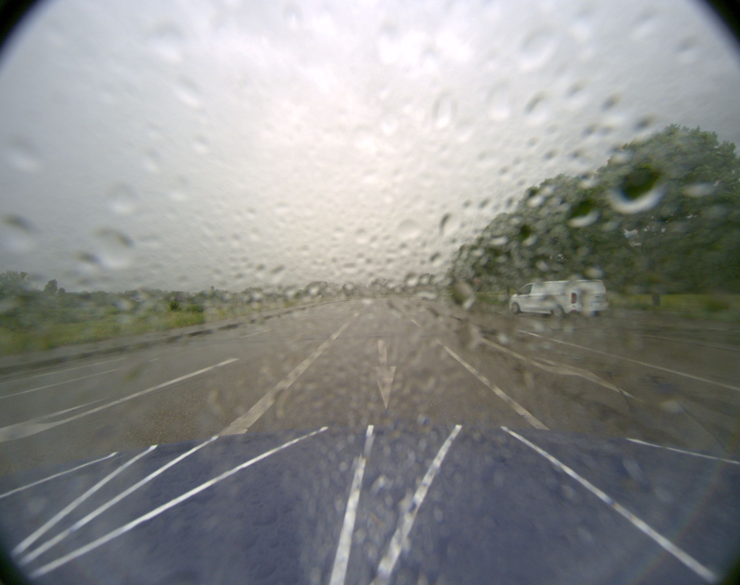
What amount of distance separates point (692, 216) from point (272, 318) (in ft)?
83.0

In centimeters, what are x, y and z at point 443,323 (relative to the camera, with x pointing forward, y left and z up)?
(1264, -352, -137)

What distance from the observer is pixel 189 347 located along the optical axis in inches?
372

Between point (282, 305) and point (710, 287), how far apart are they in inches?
2318

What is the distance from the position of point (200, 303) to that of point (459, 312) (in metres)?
63.3

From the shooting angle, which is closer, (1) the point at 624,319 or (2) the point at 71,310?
(1) the point at 624,319

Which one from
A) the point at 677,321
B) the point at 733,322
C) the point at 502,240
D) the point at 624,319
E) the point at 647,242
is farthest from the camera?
the point at 502,240

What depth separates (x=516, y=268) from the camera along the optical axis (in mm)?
33188

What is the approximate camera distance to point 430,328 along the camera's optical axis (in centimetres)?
1115

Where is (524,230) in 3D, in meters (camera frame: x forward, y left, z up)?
(24.07, -14.19, 5.98)

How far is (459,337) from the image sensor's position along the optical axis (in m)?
8.90

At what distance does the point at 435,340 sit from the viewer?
8411 millimetres

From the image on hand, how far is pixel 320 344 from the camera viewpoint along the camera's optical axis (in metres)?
8.66

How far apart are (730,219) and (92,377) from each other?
86.1 feet

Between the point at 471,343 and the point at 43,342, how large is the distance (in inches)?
600

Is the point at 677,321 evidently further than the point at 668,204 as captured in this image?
No

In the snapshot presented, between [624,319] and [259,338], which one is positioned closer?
[259,338]

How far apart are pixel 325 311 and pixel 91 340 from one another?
15574 millimetres

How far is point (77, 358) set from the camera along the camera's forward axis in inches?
316

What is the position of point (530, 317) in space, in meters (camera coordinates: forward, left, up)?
(14.56, -8.88, -1.22)

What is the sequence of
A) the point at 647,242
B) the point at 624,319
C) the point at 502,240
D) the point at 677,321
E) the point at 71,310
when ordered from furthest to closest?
the point at 71,310 > the point at 502,240 > the point at 647,242 > the point at 624,319 > the point at 677,321

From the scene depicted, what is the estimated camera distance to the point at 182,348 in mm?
9383

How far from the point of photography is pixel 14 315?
27.8 meters
